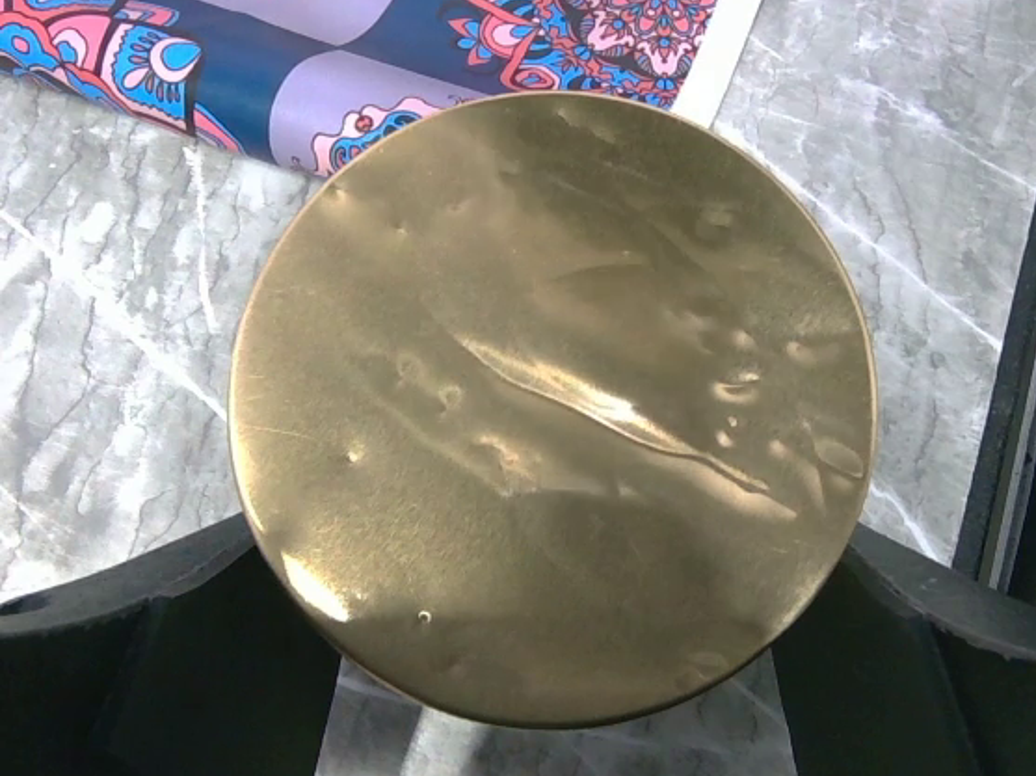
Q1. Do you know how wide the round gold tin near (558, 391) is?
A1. around 7.8 cm

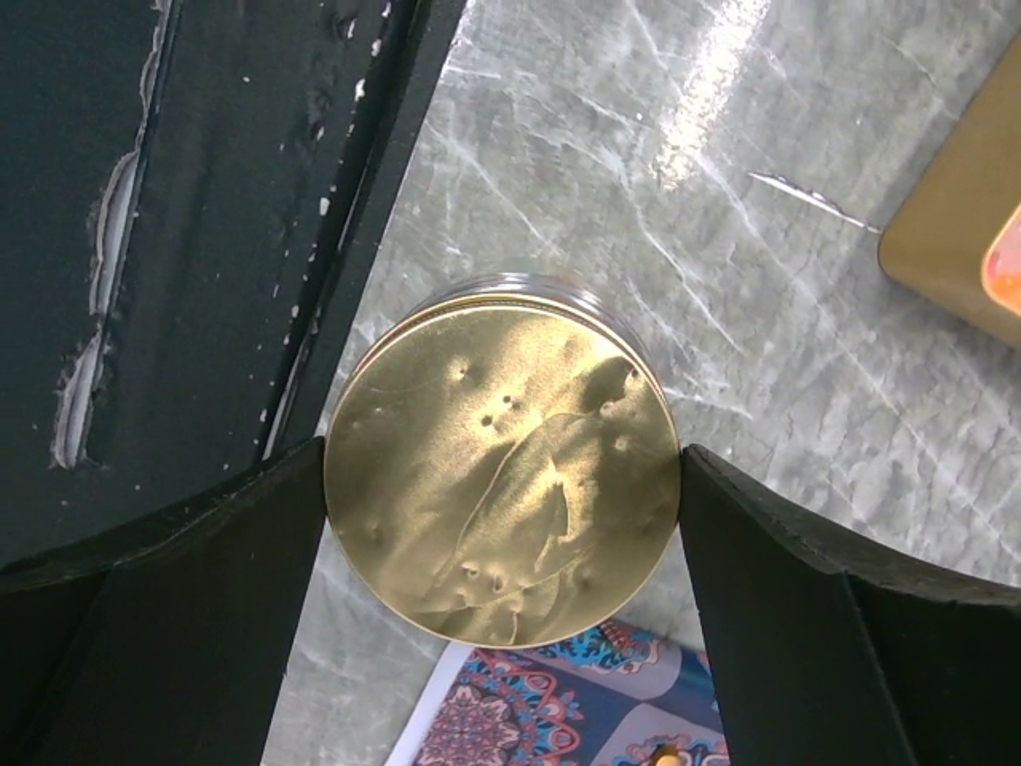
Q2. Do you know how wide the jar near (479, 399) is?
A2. around 8.0 cm

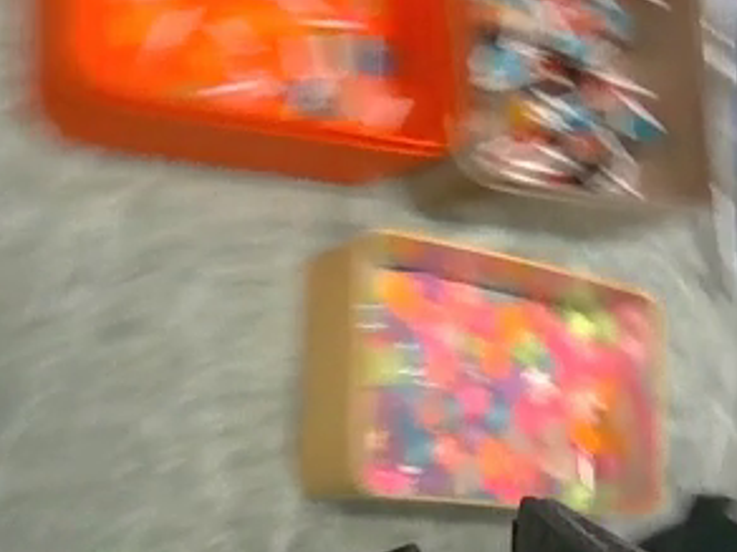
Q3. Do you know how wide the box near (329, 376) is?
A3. around 12.6 cm

